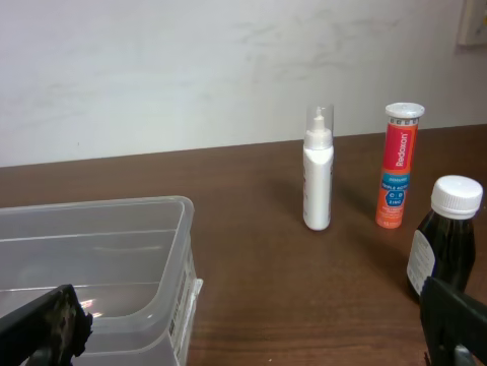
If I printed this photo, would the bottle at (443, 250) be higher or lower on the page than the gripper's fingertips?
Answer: higher
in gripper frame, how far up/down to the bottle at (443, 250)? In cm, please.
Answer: down by 7.9 cm
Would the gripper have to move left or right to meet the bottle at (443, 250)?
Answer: right
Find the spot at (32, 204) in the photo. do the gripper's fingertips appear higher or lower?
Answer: lower
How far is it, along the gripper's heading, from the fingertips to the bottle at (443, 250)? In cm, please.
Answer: 13.4 cm
